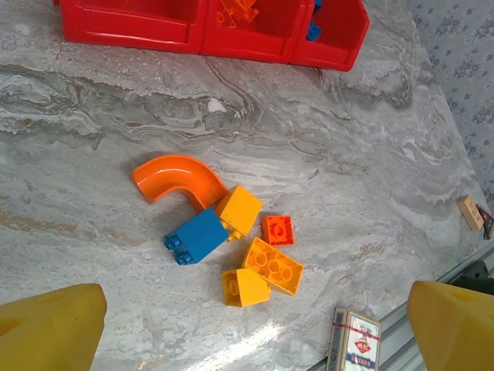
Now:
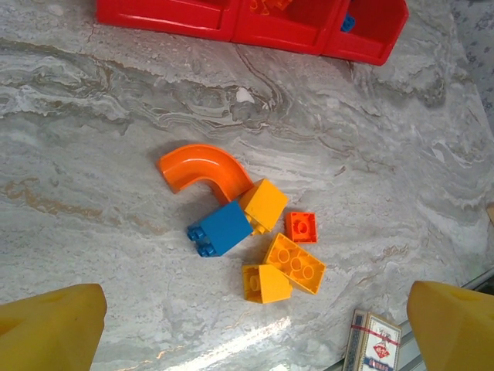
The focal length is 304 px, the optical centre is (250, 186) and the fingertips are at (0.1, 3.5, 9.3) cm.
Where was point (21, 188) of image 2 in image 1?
out of view
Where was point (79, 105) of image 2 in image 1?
[50, 122]
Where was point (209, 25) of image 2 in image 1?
[177, 39]
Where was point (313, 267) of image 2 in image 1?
[291, 269]
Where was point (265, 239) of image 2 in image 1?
[243, 244]
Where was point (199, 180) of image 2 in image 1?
[174, 190]
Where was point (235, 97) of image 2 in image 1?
[207, 107]
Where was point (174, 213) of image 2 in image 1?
[150, 224]
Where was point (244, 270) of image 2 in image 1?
[223, 276]
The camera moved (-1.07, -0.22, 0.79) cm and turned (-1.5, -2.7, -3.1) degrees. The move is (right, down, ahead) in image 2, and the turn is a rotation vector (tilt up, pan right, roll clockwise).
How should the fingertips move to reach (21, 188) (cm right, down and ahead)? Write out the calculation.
Same point in image 1: out of view, so can't triangulate
Depth ~ 21.1 cm
Right of the camera ~ -16.2 cm
Down from the camera ~ 0.2 cm
Offset = (right, down, depth) - fingertips = (-16.2, 0.2, 21.1) - (0.1, 3.5, 9.3) = (-16.3, -3.3, 11.8) cm
Would the fingertips close on that exact spot? no
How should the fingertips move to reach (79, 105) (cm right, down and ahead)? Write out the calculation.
Same point in image 1: (50, 122)
Lens distortion: small
Without the rotation = (50, 122) rotated by (1.5, 2.7, 3.1) degrees = (73, 105)
Parallax in x = 73 - 79 = -6 px, too small to triangulate
Depth ~ 24.2 cm
Right of the camera ~ -13.8 cm
Down from the camera ~ -6.5 cm
Offset = (right, down, depth) - fingertips = (-13.8, -6.5, 24.2) - (0.1, 3.5, 9.3) = (-13.9, -10.0, 14.9) cm
Would the fingertips close on that exact spot? no
